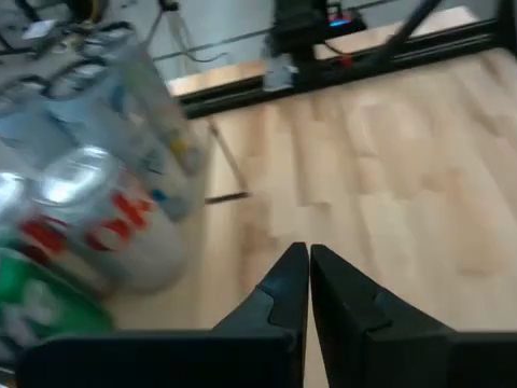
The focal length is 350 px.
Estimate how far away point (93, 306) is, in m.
0.266
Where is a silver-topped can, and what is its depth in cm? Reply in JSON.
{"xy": [112, 43], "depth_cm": 28.1}
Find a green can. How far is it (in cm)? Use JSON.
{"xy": [4, 305], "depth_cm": 19.9}
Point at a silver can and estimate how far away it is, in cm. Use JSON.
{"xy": [99, 208], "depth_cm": 22.8}
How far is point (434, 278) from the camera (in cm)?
39.7
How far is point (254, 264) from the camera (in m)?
0.470
